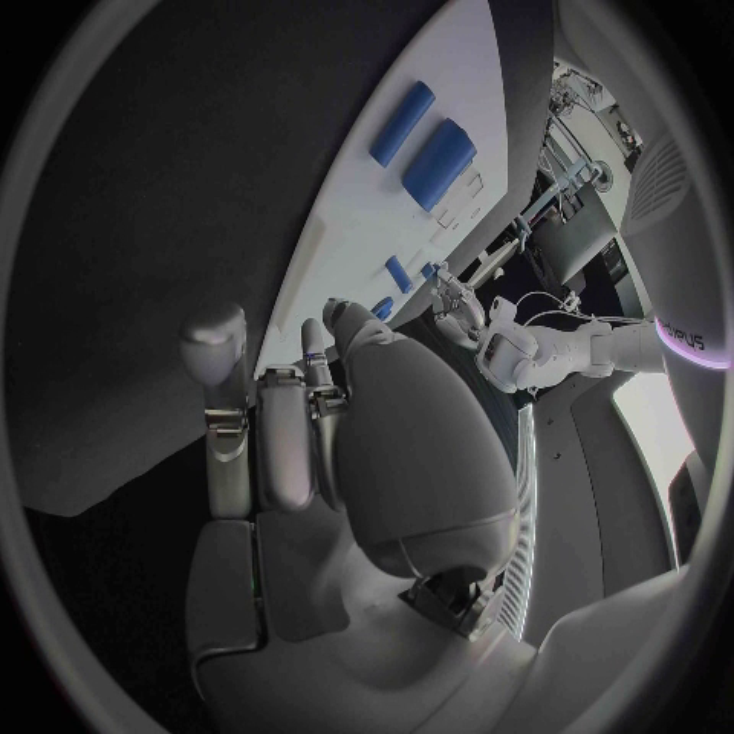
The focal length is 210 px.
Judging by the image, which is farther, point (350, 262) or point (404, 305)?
point (404, 305)

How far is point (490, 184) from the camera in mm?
233

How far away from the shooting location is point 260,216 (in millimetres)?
105

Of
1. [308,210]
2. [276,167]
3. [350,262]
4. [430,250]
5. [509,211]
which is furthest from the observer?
[509,211]

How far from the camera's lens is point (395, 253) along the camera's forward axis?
0.802 feet

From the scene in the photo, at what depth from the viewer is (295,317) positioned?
0.623 feet

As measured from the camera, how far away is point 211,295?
12.2 centimetres

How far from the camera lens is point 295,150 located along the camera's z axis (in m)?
0.085

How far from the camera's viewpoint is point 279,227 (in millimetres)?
122

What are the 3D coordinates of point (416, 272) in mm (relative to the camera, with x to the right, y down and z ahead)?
(101, -137, 355)

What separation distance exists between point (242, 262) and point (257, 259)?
1.2cm

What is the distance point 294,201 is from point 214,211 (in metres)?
0.051

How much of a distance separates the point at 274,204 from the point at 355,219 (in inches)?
2.76

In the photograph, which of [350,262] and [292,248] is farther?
[350,262]

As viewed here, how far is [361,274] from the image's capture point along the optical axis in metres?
0.227

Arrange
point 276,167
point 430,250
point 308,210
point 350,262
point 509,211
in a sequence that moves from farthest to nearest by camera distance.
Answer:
point 509,211
point 430,250
point 350,262
point 308,210
point 276,167

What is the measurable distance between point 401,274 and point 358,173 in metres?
0.118

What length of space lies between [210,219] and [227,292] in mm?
56

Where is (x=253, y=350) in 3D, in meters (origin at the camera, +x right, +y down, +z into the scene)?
(-0.122, -0.014, 0.213)

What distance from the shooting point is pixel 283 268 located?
158 mm

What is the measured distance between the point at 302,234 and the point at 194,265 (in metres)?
0.076

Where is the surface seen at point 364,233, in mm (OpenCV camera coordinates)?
(3, -98, 173)

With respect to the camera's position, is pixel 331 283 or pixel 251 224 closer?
pixel 251 224
